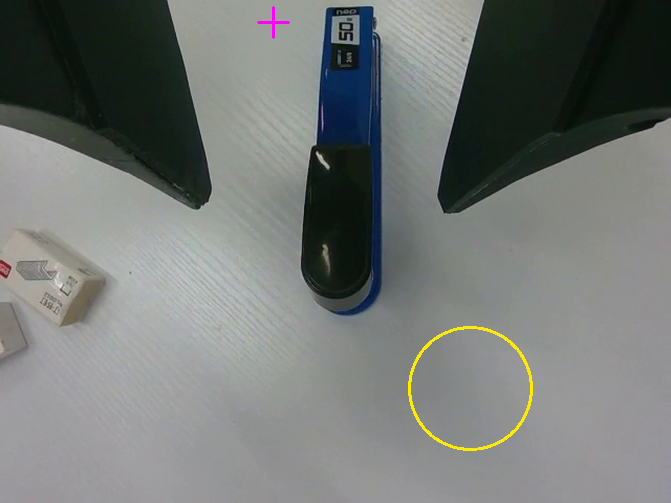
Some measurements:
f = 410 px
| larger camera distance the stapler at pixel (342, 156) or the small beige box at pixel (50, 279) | the small beige box |
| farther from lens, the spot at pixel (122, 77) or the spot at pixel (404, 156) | the spot at pixel (404, 156) |
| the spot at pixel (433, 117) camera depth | 22.0 cm |
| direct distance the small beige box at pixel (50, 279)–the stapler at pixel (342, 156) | 17.5 cm |
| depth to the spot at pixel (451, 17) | 22.3 cm |
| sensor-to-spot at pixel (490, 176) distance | 10.9 cm |
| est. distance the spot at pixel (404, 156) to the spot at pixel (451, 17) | 8.3 cm |
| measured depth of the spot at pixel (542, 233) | 20.8 cm |
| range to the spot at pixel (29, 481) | 23.0 cm |
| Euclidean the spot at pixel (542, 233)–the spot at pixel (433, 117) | 8.3 cm |
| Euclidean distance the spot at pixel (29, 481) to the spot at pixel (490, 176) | 28.7 cm |
